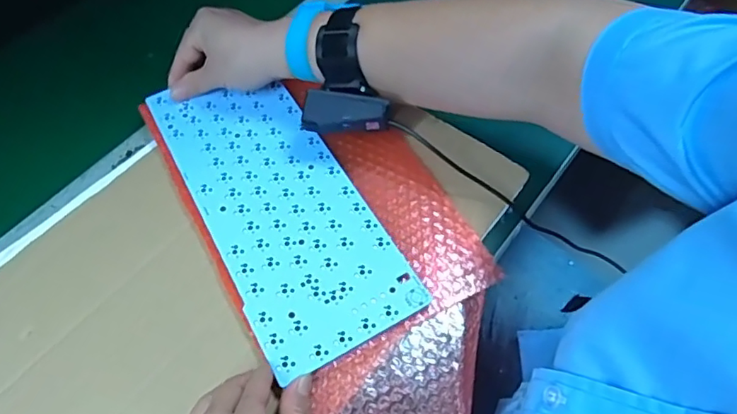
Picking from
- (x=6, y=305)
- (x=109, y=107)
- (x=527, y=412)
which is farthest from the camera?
(x=109, y=107)

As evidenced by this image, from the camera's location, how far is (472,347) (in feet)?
1.332

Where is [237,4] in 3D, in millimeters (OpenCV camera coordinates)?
(-221, -341, 927)

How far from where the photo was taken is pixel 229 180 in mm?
467

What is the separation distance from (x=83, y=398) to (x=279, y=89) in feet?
0.992

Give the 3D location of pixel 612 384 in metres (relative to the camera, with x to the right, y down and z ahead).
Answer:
(0.116, 0.084, 0.261)

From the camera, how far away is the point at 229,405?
13.74 inches

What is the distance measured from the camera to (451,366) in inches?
15.49

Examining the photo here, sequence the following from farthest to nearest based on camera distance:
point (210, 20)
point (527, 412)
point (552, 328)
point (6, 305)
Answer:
point (552, 328), point (210, 20), point (6, 305), point (527, 412)

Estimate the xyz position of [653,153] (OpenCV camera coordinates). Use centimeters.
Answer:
(16.5, -3.1, 31.9)

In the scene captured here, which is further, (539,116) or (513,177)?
(513,177)

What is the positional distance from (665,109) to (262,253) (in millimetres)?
289

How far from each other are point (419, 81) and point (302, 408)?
0.252 meters

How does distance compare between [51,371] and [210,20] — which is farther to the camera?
[210,20]

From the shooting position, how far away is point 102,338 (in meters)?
0.414

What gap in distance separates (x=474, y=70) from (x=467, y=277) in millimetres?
153

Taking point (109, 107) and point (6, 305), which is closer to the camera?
point (6, 305)

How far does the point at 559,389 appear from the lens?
0.928ft

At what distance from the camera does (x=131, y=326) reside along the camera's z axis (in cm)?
41.8

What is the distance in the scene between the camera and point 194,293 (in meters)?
0.429

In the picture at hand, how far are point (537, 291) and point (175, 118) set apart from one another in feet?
1.386

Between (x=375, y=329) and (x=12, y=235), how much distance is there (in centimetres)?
31.9

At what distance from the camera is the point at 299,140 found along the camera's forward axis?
1.592ft
